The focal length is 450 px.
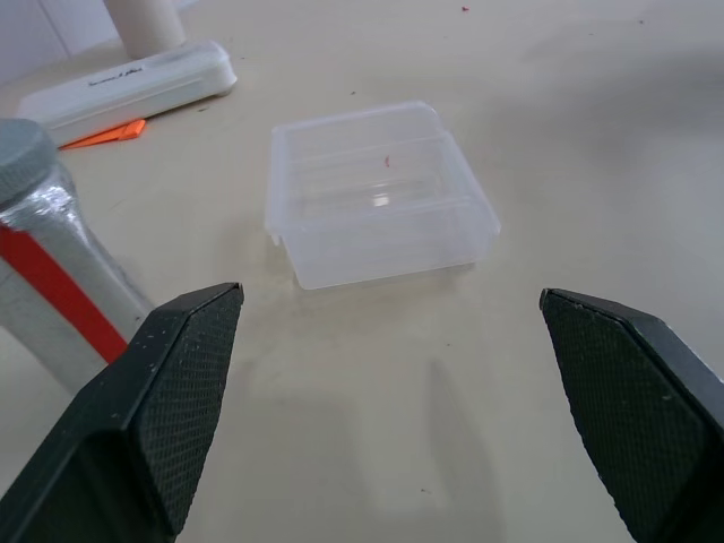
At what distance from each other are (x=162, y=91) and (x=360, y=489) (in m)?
0.381

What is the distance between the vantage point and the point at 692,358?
0.218ft

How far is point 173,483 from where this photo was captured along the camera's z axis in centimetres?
6.6

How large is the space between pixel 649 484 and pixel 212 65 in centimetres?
43.7

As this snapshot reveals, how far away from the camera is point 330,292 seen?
0.217 meters

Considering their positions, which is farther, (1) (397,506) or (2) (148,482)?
(1) (397,506)

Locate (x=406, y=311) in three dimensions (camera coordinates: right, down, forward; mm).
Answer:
(20, 17, 202)

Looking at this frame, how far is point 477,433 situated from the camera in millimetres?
155

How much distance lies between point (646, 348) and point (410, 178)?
21.4cm

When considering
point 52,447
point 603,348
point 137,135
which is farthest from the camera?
point 137,135

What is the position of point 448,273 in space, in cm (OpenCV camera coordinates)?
(4.2, 0.0, 21.7)

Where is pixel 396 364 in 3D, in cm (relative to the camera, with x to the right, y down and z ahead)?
(1.4, 3.7, 18.2)

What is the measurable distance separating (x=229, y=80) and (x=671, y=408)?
434 mm

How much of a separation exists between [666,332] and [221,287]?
3.22 inches

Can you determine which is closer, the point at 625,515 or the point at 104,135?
the point at 625,515

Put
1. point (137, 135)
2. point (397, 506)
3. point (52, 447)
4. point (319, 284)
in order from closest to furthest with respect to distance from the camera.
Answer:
point (52, 447), point (397, 506), point (319, 284), point (137, 135)

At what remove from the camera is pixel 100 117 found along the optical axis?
383mm

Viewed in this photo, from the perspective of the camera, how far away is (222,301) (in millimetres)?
89

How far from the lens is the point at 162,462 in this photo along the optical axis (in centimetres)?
6.3

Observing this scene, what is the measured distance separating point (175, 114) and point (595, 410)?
1.434ft

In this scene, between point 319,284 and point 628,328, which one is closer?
point 628,328

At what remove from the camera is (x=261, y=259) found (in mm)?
238

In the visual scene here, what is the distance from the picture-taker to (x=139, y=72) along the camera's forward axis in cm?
40.3
